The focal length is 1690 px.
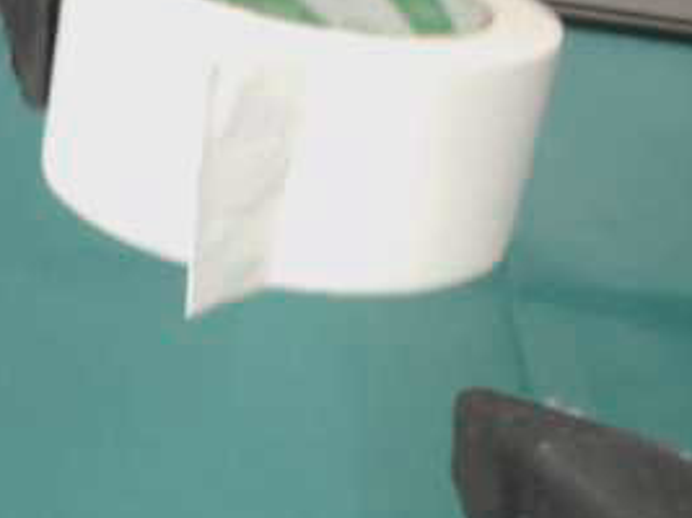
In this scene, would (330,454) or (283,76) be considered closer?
(283,76)

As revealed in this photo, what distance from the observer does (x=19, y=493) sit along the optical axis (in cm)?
47.3

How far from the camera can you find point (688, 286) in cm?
65.3

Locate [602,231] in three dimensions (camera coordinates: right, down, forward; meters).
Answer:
(0.100, -0.010, 0.676)

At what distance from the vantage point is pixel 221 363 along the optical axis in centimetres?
54.8

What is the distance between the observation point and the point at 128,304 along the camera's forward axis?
0.567m

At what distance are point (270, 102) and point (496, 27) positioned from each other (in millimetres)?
63

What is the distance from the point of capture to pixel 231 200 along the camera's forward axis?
1.009 ft

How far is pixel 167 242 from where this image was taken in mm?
318

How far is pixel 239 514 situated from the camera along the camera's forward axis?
1.595 ft

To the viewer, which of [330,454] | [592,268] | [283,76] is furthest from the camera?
[592,268]

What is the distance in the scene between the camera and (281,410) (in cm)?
53.3

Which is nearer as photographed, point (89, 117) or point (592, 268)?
point (89, 117)

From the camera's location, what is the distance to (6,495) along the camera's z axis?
0.471 meters

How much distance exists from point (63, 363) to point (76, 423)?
3.1 cm

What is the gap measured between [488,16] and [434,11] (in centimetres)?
1.9

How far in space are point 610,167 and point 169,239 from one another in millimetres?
434

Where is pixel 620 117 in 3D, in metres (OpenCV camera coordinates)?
(0.122, -0.062, 0.771)

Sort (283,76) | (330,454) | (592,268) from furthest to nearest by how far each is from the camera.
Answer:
1. (592,268)
2. (330,454)
3. (283,76)

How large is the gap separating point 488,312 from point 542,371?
0.037 m

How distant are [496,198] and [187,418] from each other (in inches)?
8.08

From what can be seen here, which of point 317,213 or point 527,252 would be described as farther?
point 527,252

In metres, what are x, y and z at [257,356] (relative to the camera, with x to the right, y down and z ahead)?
(-0.029, 0.032, 0.556)
